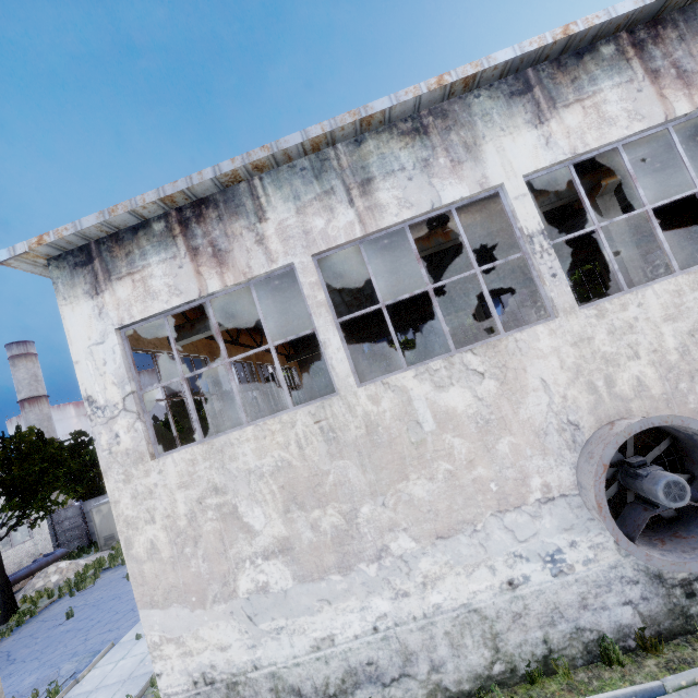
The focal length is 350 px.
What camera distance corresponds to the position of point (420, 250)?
367 inches

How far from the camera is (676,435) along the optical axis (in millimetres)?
5844

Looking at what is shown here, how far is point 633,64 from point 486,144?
293 cm

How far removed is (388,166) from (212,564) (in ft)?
26.2

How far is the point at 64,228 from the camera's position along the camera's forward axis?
259 inches

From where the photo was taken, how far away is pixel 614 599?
564 cm

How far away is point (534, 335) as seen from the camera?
6.08 meters

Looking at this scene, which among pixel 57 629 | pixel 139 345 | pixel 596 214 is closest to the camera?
pixel 139 345

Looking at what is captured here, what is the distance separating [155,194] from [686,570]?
10441mm

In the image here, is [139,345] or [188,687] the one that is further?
[139,345]

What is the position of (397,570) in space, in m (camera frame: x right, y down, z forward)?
(0.83, 3.80, 5.98)

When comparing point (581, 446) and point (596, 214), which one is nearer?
point (581, 446)

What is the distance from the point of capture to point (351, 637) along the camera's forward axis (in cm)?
596

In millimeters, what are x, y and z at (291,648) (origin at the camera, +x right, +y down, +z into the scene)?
(-990, 5174, 6031)

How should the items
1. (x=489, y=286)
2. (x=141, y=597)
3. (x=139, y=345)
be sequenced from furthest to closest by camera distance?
(x=489, y=286) → (x=139, y=345) → (x=141, y=597)

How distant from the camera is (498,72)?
6309 mm

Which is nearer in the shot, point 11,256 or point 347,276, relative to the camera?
point 11,256

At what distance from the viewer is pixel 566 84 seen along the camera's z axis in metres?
6.38

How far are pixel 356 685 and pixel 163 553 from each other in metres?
4.04

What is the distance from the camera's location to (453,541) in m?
5.93

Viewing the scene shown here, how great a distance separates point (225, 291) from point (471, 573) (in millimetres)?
6699

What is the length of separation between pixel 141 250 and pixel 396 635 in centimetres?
842

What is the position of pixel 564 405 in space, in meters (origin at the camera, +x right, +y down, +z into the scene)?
(3.67, 0.96, 5.95)
